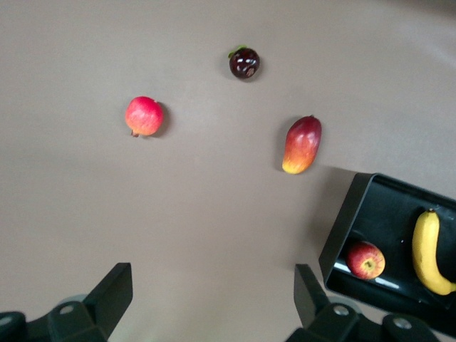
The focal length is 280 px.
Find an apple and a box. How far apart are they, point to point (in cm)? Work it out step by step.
Apple: pixel (367, 260), depth ≈ 55.1 cm
Box: pixel (343, 226), depth ≈ 54.9 cm
Difference in the image plane ≈ 8.6 cm
Depth difference = 55.1 − 54.9 = 0.2 cm
Total distance = √(difference in the image plane² + depth difference²) = √(8.6² + 0.2²) = 8.6 cm
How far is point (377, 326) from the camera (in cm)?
10.2
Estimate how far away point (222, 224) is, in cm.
63.4
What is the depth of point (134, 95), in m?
0.618
